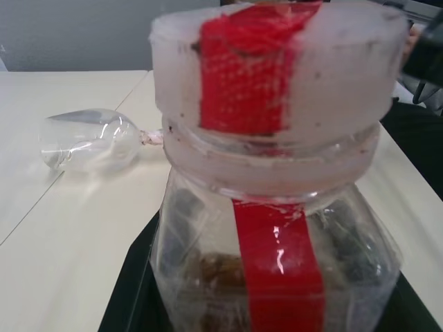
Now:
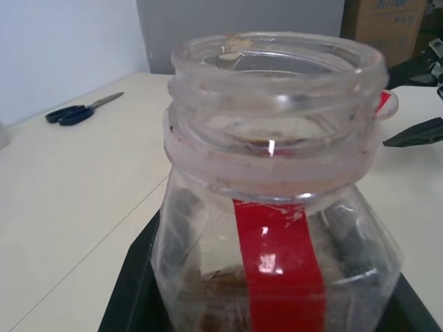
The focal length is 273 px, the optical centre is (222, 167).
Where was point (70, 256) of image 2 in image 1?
out of view
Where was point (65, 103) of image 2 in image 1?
out of view
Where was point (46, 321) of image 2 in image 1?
out of view
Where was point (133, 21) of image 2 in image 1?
out of view
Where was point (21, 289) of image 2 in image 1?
out of view
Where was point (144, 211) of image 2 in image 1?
[12, 252]
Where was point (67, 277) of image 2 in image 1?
out of view
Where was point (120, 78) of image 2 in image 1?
out of view
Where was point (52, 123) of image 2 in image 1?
out of view
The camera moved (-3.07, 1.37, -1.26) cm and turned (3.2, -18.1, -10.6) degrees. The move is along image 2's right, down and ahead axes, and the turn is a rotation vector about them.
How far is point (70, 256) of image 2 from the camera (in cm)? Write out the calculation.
In image 1: out of view, so can't triangulate
Estimated depth ≈ 24.5 cm
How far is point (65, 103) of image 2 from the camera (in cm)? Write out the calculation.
In image 1: out of view, so can't triangulate
Estimated depth ≈ 62.1 cm
